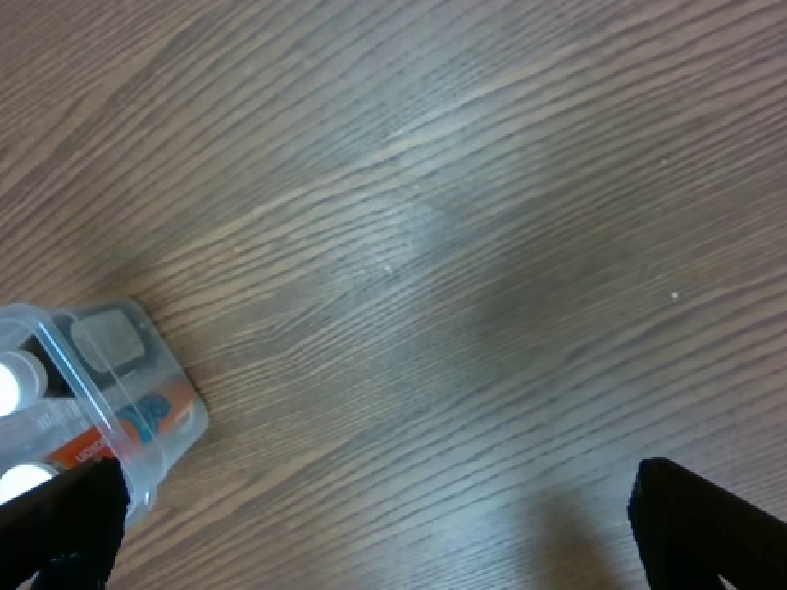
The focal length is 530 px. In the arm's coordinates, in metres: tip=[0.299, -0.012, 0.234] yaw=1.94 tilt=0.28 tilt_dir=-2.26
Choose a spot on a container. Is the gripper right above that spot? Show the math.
Container: pixel (82, 366)
Spot straight below the gripper: (428, 277)
Error right in the picture ≈ -0.181 m
Error up in the picture ≈ -0.040 m
Picture right, in the arm's axes = (cos(yaw), sin(yaw)) = (cos(1.94), sin(1.94)) = (-0.361, 0.933)
Picture up, in the arm's axes = (-sin(yaw), cos(yaw)) = (-0.933, -0.361)
Move = error right · picture right + error up · picture up = -0.181 · (-0.361, 0.933) + (-0.040) · (-0.933, -0.361) = (0.103, -0.154) m
Goal = tip + move = (0.299, -0.012) + (0.103, -0.154) = (0.402, -0.166) m
Length of the move = √(0.103² + (-0.154)²) = 0.185 m
Lined up (within 0.02 m)? 0.185 ≥ 0.02, so no
